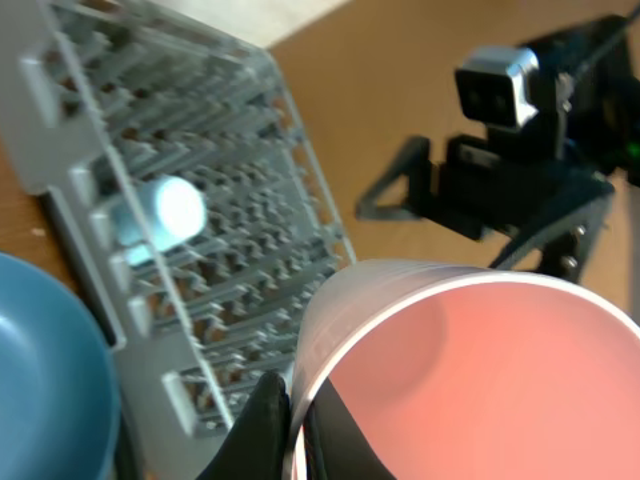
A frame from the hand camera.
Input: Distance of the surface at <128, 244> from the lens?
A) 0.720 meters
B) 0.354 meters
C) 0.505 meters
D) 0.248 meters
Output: B) 0.354 meters
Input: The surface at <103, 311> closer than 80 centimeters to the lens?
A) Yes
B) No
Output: A) Yes
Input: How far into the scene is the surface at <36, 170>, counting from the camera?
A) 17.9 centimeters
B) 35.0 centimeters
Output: B) 35.0 centimeters
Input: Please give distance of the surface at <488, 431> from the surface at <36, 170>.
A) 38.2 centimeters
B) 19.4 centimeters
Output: A) 38.2 centimeters
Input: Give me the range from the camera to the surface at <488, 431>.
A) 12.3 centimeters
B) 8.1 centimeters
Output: A) 12.3 centimeters
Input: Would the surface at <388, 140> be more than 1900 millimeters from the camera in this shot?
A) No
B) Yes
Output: A) No
